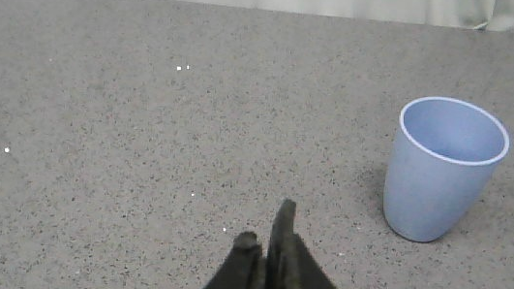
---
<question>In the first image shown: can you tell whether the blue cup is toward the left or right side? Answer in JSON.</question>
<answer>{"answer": "right"}</answer>
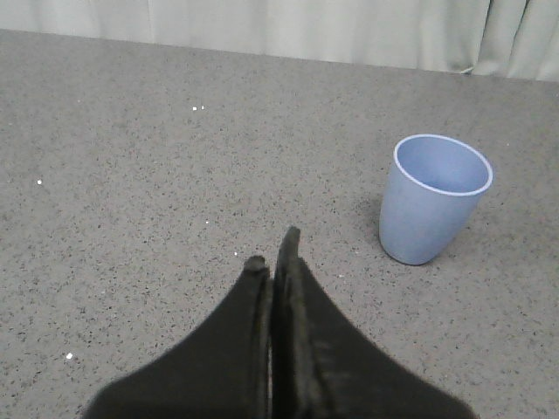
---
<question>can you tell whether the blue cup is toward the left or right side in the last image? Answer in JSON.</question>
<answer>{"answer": "right"}</answer>
